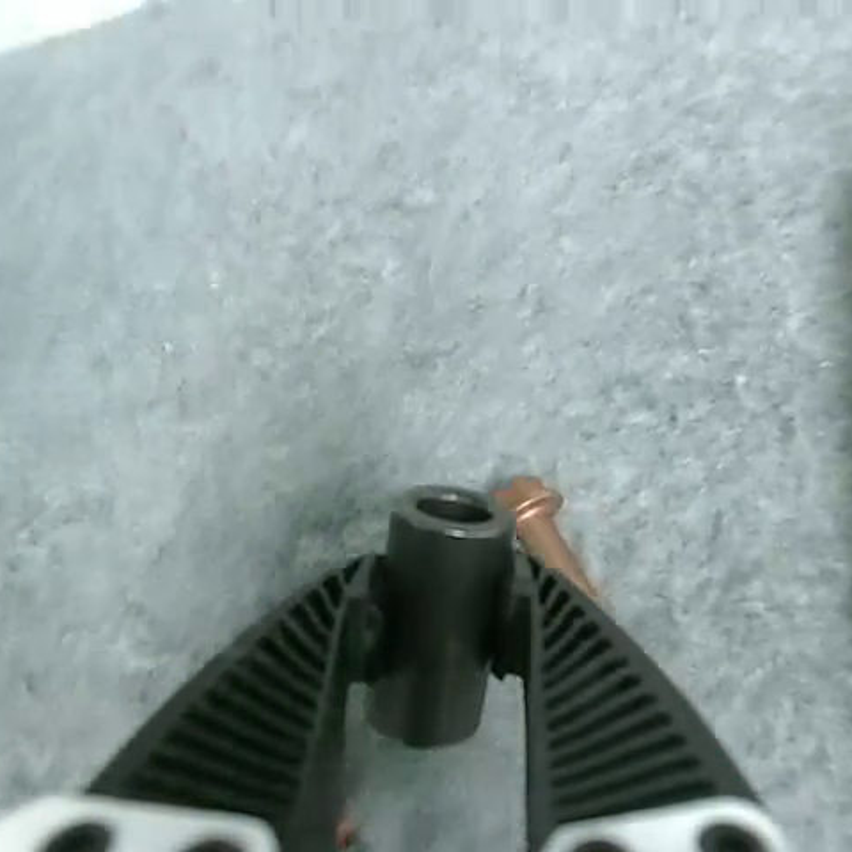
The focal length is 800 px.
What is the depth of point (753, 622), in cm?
18.4
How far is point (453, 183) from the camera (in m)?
0.274
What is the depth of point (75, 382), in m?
0.289
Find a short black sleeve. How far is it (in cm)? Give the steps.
Location: (433, 666)
Endpoints: (424, 746), (460, 488)
Span in pixels = sqrt((460 - 424)^2 + (746 - 488)^2) = 260 px
True span ≈ 3.7 cm
Depth = focal length * true span / span in pixels = 800 * 3.7 / 260 = 11.4 cm
